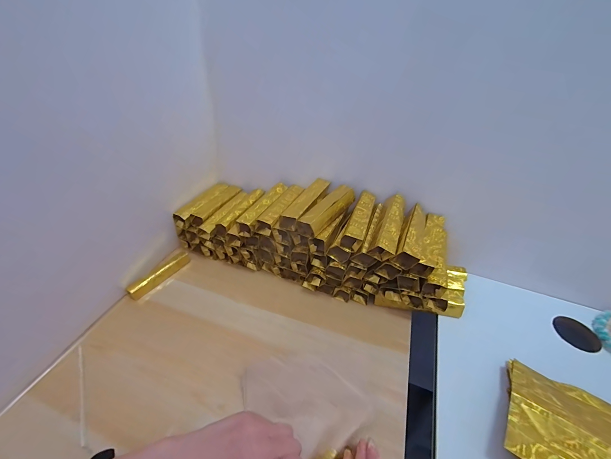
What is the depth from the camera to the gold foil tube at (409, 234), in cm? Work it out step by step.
Edge pixels: (424, 213), (401, 269)
Actual size parallel to the image plane ≈ 9.5 cm
Size in the image = √((424 − 401)² + (269 − 213)²) = 61 px
Focal length ≈ 270 px
Depth = focal length × actual size ÷ size in the image = 270 × 9.5 ÷ 61 = 42.0 cm
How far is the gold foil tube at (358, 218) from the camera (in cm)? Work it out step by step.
Edge pixels: (370, 193), (347, 251)
Actual size parallel to the image plane ≈ 10.3 cm
Size in the image = √((370 − 347)² + (251 − 193)²) = 62 px
Depth = focal length × actual size ÷ size in the image = 270 × 10.3 ÷ 62 = 44.9 cm
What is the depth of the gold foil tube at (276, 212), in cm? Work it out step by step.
Edge pixels: (294, 184), (258, 234)
Actual size parallel to the image plane ≈ 10.9 cm
Size in the image = √((294 − 258)² + (234 − 184)²) = 62 px
Depth = focal length × actual size ÷ size in the image = 270 × 10.9 ÷ 62 = 47.5 cm
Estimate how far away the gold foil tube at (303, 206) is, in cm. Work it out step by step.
Edge pixels: (323, 179), (282, 228)
Actual size parallel to the image plane ≈ 10.8 cm
Size in the image = √((323 − 282)² + (228 − 179)²) = 64 px
Depth = focal length × actual size ÷ size in the image = 270 × 10.8 ÷ 64 = 45.6 cm
